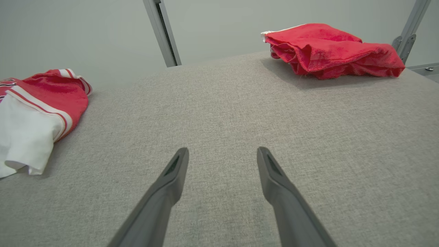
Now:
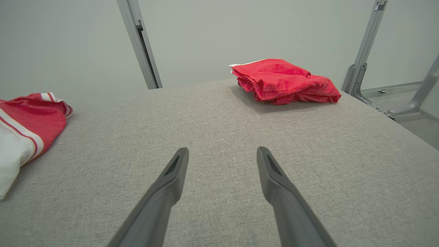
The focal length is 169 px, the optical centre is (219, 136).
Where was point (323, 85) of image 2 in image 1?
[387, 52]
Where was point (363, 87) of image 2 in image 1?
[407, 64]
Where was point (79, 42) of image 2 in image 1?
[96, 20]
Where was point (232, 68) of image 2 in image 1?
[265, 36]
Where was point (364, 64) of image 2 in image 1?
[412, 36]
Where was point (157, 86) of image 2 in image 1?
[176, 64]
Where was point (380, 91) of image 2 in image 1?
[426, 69]
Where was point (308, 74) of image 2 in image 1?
[360, 41]
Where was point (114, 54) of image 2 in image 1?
[131, 31]
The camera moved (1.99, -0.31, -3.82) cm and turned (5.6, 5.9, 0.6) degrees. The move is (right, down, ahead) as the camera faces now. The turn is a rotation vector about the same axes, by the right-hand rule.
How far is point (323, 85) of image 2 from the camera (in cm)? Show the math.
Same point in image 1: (387, 52)
Lens distortion: too large to triangulate
Depth ≈ 26.7 cm
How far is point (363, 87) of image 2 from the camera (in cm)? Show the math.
Same point in image 1: (407, 64)
Lens distortion: too large to triangulate
Depth ≈ 94.5 cm
